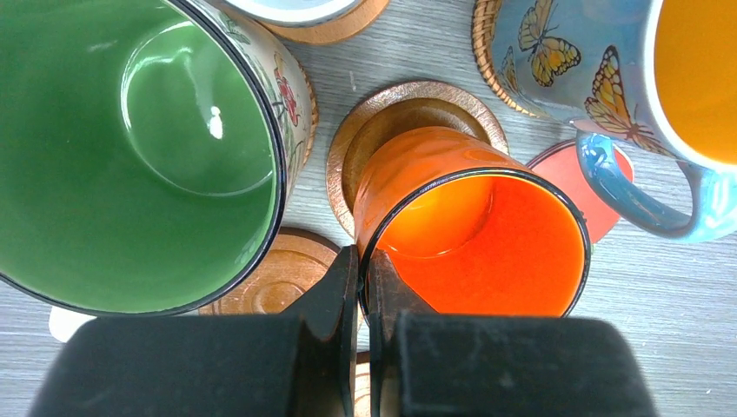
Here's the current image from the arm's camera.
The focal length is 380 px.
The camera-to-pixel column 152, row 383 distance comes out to 3.0 cm.
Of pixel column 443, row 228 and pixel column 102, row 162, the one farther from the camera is pixel column 443, row 228.
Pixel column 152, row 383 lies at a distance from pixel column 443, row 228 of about 18.5 cm.
